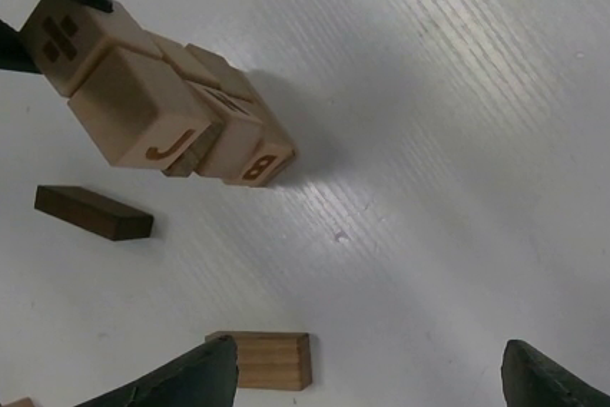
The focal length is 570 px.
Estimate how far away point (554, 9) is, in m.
0.259
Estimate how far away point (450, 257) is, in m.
0.289
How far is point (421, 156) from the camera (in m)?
0.286
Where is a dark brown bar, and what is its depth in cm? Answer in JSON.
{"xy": [100, 215], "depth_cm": 31.3}
